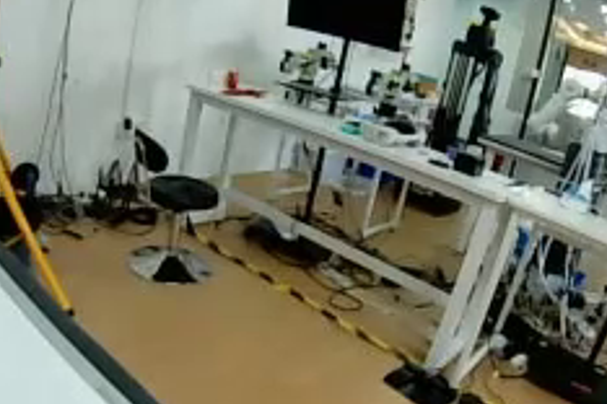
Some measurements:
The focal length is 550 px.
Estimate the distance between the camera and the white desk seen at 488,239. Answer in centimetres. 174.8
